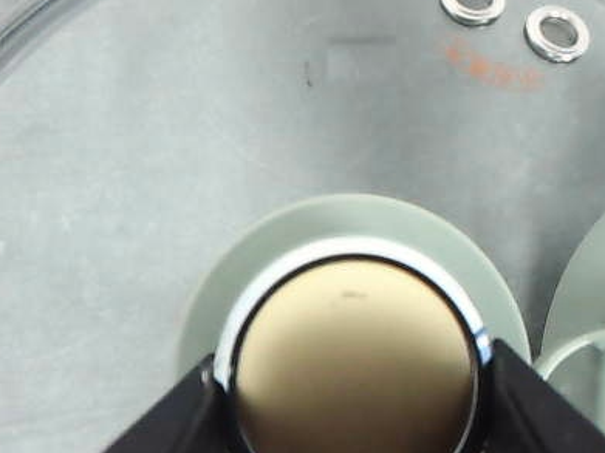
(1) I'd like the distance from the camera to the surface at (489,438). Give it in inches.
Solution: Approx. 4.4 inches.
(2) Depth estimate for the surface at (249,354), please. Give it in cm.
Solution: Approx. 11.6 centimetres.
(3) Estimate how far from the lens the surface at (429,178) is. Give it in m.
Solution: Approx. 0.407 metres.
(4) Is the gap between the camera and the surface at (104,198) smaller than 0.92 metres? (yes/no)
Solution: Yes.
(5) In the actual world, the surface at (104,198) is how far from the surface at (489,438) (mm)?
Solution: Approx. 333 millimetres.
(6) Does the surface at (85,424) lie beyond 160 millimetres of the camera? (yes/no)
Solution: Yes.
